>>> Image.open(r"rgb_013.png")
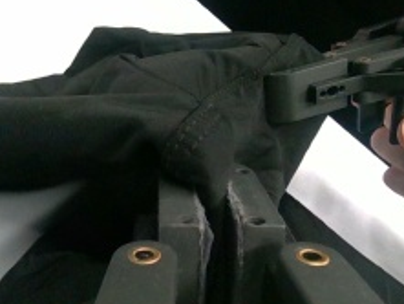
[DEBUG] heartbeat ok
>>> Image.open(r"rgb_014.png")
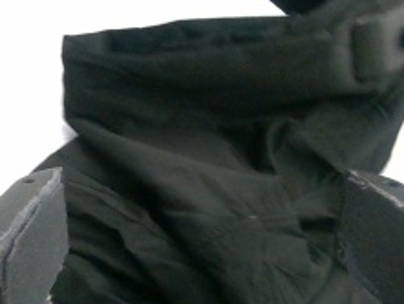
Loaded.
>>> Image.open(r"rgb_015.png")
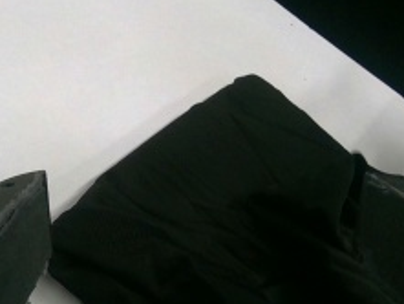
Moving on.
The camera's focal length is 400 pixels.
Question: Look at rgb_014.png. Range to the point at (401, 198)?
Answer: 8.3 centimetres

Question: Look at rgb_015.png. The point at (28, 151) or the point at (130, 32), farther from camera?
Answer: the point at (130, 32)

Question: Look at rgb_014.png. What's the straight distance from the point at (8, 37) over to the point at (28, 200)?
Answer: 16.3 centimetres

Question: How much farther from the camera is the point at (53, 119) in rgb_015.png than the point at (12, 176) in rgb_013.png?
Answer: 6.9 centimetres

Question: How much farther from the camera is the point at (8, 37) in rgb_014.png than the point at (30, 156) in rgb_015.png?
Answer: 3.8 centimetres

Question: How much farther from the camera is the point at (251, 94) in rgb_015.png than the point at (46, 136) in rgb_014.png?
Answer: 9.9 centimetres

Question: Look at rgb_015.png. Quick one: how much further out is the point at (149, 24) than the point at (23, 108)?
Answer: 11.1 centimetres

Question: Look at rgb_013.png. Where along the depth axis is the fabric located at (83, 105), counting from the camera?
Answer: 10.1 centimetres

